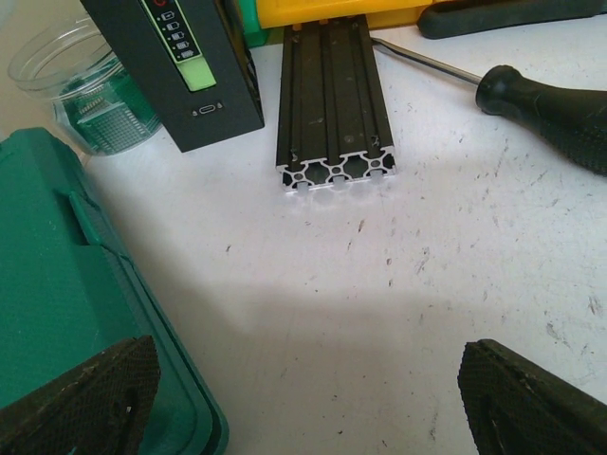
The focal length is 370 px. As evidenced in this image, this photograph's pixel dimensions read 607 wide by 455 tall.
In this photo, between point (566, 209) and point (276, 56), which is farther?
point (276, 56)

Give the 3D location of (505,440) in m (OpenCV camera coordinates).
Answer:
(0.043, 0.045, 0.079)

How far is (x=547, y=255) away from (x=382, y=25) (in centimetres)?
20.5

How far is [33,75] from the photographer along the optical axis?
258 millimetres

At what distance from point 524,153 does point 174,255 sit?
0.184 meters

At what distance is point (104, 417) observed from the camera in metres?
0.072

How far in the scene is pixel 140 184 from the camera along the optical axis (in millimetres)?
233

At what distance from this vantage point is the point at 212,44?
190mm

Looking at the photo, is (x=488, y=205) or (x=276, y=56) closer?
(x=488, y=205)

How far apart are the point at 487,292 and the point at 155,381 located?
0.122m

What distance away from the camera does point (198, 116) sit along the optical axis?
0.221m

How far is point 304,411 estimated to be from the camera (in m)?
0.136

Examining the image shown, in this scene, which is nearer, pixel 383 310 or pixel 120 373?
pixel 120 373

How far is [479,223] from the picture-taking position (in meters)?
0.164

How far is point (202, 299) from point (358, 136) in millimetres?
110

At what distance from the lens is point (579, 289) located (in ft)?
0.454

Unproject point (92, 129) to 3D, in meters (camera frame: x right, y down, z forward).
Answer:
(-0.142, -0.067, 0.239)

